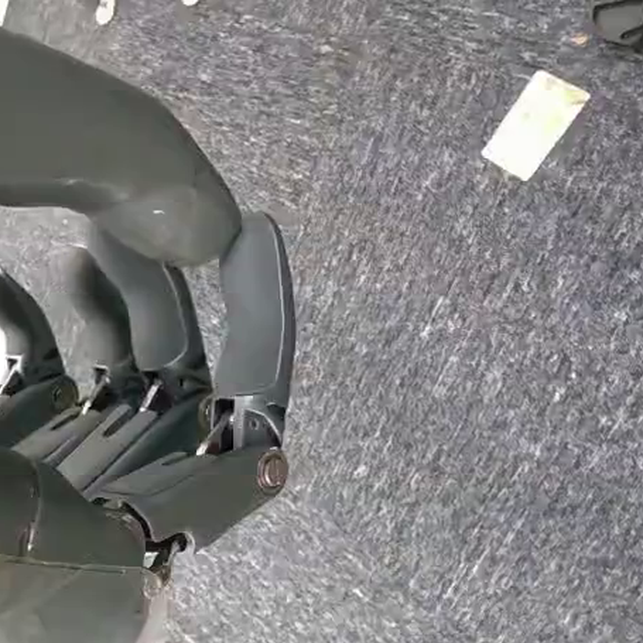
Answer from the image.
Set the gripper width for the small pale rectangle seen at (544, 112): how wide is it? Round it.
About 0.05 m
